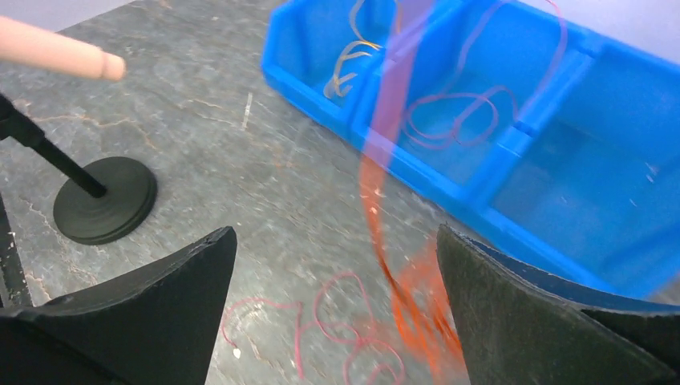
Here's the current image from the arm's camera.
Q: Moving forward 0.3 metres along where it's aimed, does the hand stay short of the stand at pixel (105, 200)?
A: No.
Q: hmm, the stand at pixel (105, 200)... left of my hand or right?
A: Left.
